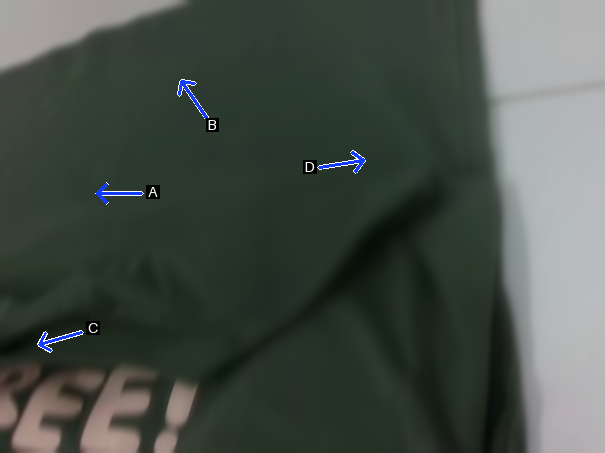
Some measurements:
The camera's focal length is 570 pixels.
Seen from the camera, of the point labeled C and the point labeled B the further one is the point labeled B.
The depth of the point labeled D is 330 millimeters.
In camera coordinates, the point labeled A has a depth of 409 millimeters.
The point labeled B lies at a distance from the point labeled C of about 215 millimeters.
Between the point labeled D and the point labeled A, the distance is 199 millimeters.
